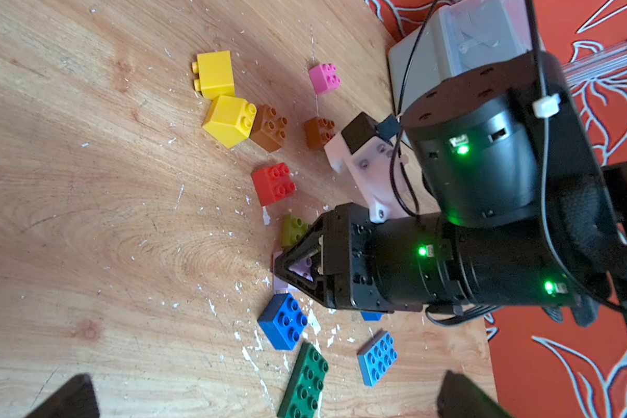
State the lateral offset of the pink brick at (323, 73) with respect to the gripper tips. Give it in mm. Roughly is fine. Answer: 76 millimeters to the right.
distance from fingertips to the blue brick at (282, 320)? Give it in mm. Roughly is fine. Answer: 204 millimeters.
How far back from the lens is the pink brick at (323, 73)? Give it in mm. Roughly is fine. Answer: 444 millimeters.
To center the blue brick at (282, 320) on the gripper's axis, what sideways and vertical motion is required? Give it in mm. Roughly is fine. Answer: 15 millimeters to the right, 134 millimeters down.
